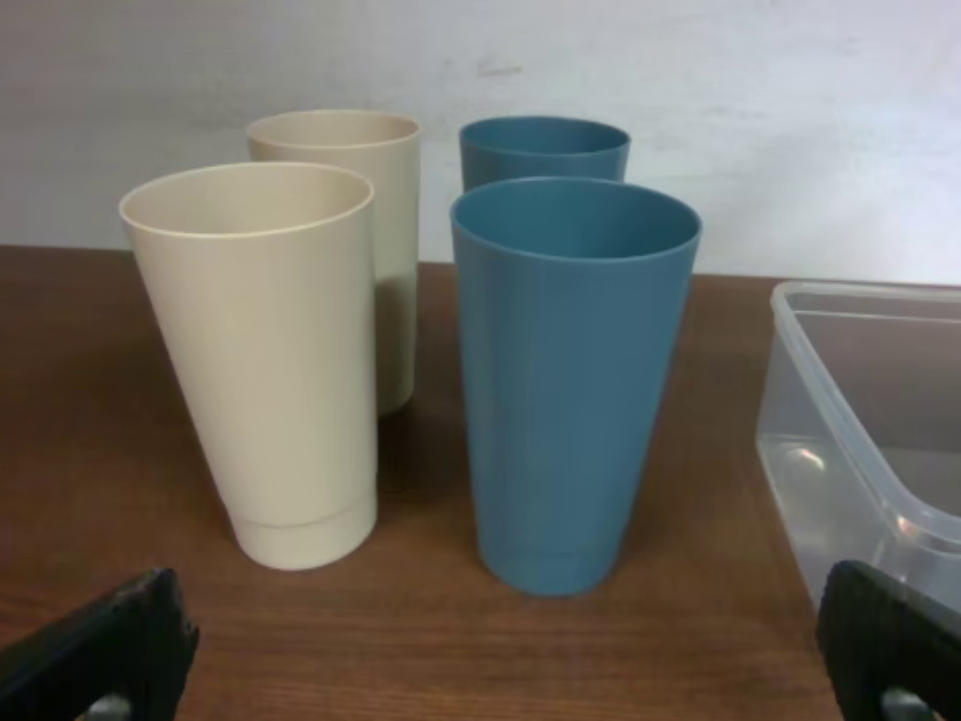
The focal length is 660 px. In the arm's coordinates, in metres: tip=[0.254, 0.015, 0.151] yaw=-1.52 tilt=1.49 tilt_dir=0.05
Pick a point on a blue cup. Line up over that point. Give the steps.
Blue cup: at (598, 325)
Spot straight below the gripper: below the picture
Offset right in the picture ≈ 0.028 m
Offset up in the picture ≈ 0.125 m
Picture right, in the arm's axes = (cos(yaw), sin(yaw)) = (cos(-1.52), sin(-1.52)) = (0.051, -0.999)
Picture up, in the arm's axes = (-sin(yaw), cos(yaw)) = (0.999, 0.051)
Move = offset right · picture right + offset up · picture up = 0.028 · (0.051, -0.999) + 0.125 · (0.999, 0.051) = (0.126, -0.022) m
Target = tip + move = (0.254, 0.015) + (0.126, -0.022) = (0.380, -0.007) m
Distance to move = √(0.126² + (-0.022)²) = 0.128 m
Lined up to begin with (within 0.02 m)? 0.128 ≥ 0.02, so no
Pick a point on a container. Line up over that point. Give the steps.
Container: at (901, 358)
Spot straight below the gripper: below the picture
Offset right in the picture ≈ 0.219 m
Offset up in the picture ≈ 0.252 m
Picture right, in the arm's axes = (cos(yaw), sin(yaw)) = (cos(-1.52), sin(-1.52)) = (0.051, -0.999)
Picture up, in the arm's axes = (-sin(yaw), cos(yaw)) = (0.999, 0.051)
Move = offset right · picture right + offset up · picture up = 0.219 · (0.051, -0.999) + 0.252 · (0.999, 0.051) = (0.263, -0.206) m
Target = tip + move = (0.254, 0.015) + (0.263, -0.206) = (0.517, -0.191) m
Distance to move = √(0.263² + (-0.206)²) = 0.334 m
Lined up to begin with (within 0.02 m)? 0.334 ≥ 0.02, so no
